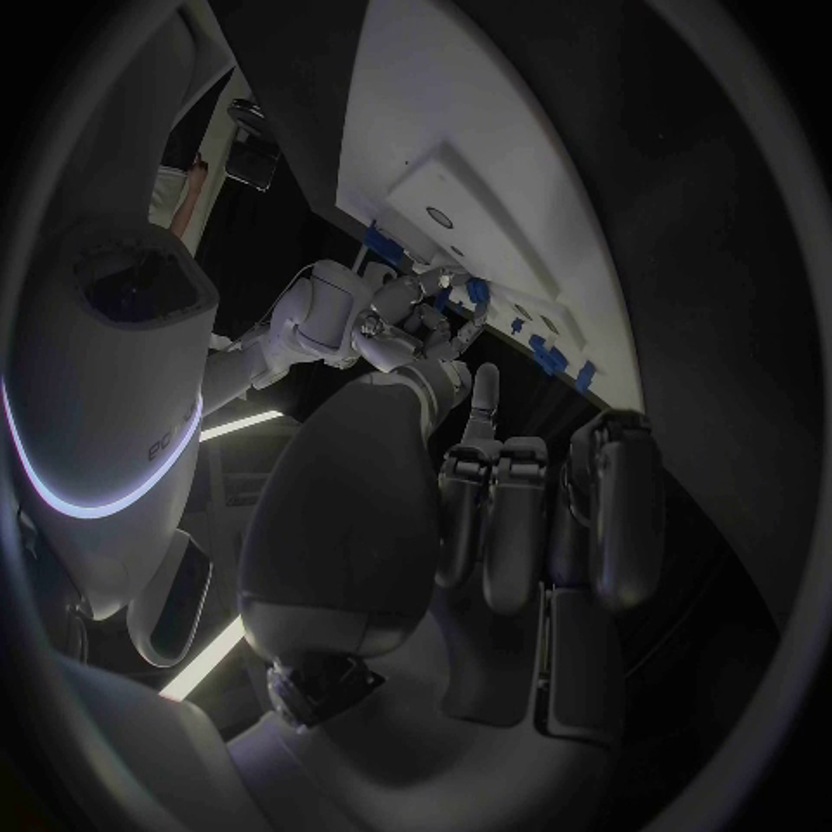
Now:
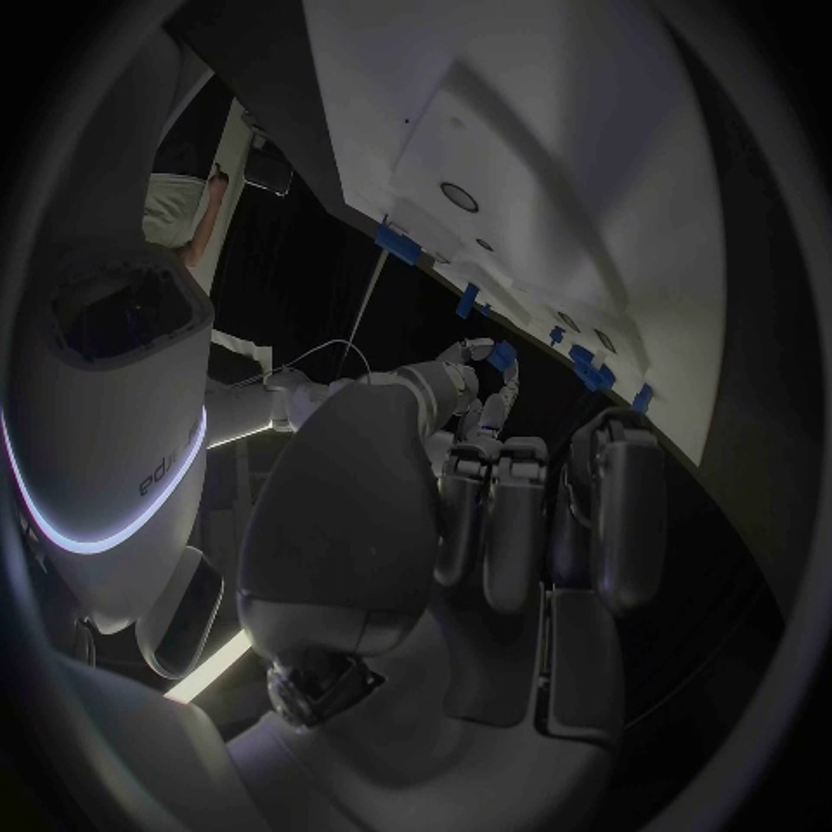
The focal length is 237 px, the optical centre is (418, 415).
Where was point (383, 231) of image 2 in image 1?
[371, 234]
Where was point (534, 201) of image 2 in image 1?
[489, 227]
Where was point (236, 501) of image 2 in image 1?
[210, 501]
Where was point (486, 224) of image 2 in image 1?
[458, 237]
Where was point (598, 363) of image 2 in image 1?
[549, 346]
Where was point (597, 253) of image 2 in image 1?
[532, 260]
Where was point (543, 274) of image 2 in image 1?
[500, 275]
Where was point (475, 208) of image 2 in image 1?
[451, 226]
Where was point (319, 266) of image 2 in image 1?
[297, 262]
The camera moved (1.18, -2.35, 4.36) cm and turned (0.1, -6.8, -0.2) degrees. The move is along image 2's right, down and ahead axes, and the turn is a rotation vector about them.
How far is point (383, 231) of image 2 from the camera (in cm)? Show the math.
In image 1: (371, 234)
Lens distortion: too large to triangulate
Estimated depth ≈ 25.2 cm
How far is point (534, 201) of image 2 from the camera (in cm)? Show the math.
In image 1: (489, 227)
Lens distortion: too large to triangulate
Estimated depth ≈ 6.5 cm
